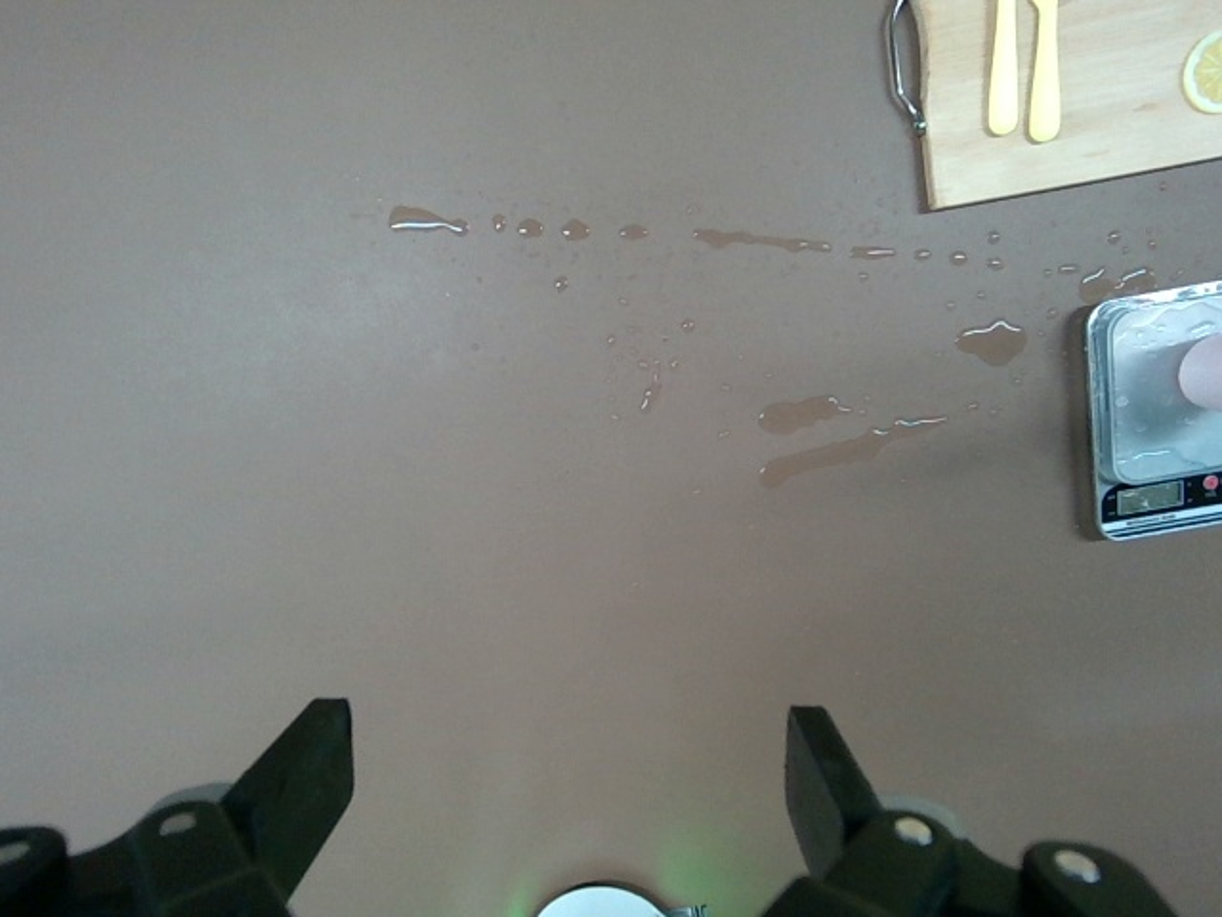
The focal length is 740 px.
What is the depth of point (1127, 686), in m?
0.673
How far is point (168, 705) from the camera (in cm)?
67.8
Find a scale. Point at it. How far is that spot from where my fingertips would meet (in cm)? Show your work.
Where the fingertips would meet: at (570, 746), depth ~ 16.4 cm
Scale: at (1152, 342), depth ~ 57.4 cm
Forward = object depth - fingertip depth = 57.4 - 16.4 = 41.0 cm
Right of the fingertips ~ 42.9 cm
Down from the fingertips ~ -15.9 cm
Distance = sqrt(forward**2 + right**2 + down**2) = sqrt(41.0**2 + 42.9**2 + (-15.9)**2) = 61.4 cm
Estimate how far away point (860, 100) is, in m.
0.575
